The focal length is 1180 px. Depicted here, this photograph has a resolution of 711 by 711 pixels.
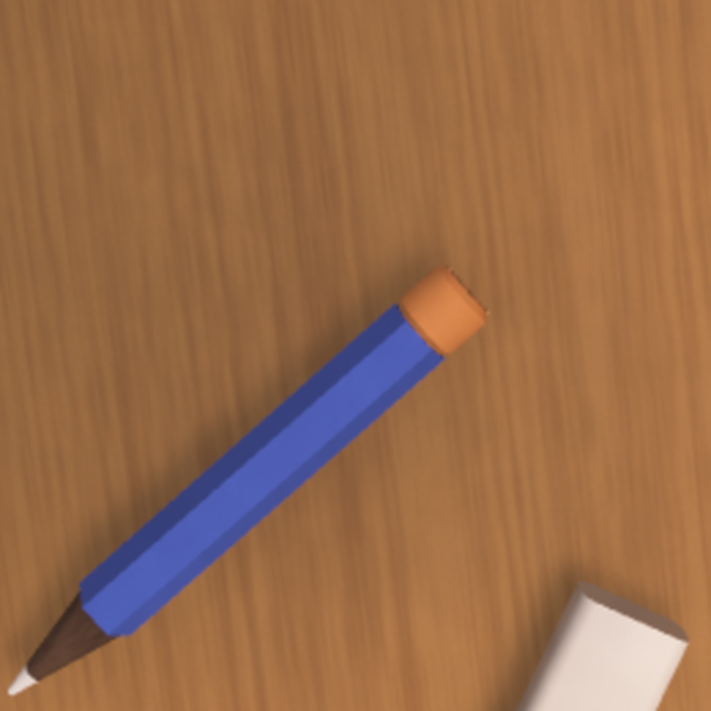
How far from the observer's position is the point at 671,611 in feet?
0.57

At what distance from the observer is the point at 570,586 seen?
174mm

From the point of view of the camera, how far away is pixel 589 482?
0.562 feet

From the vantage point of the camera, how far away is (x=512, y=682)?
6.97 inches

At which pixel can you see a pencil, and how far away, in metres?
[261,468], 0.165 metres

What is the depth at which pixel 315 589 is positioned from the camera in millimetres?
177

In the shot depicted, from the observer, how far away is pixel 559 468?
0.562 ft

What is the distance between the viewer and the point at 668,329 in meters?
0.17

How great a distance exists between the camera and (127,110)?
16.8 centimetres
